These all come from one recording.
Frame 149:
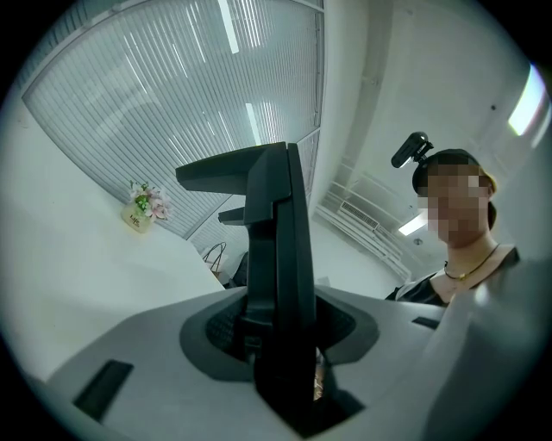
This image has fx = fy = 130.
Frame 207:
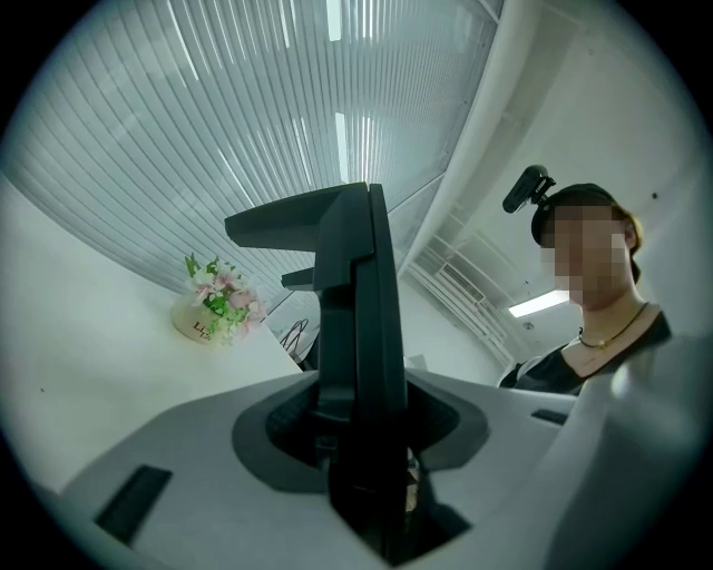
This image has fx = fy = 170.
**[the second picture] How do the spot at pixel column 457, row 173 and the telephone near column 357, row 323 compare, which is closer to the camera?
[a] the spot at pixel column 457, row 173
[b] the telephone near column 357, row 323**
b

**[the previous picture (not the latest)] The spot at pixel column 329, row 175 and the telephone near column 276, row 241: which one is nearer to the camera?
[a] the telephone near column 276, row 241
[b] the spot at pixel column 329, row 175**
a

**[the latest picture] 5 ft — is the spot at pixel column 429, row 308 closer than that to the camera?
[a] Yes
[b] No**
b

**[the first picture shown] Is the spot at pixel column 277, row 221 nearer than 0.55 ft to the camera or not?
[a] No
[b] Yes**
b

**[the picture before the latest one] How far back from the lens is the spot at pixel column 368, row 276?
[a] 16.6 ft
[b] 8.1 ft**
b

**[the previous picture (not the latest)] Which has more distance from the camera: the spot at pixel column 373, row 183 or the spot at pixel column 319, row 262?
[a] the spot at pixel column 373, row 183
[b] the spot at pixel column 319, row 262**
b

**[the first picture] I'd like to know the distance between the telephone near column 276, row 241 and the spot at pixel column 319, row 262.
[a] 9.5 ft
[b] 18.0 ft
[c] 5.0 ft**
a

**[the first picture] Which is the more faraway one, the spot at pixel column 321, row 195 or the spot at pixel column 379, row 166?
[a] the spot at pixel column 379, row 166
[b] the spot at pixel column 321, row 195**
b

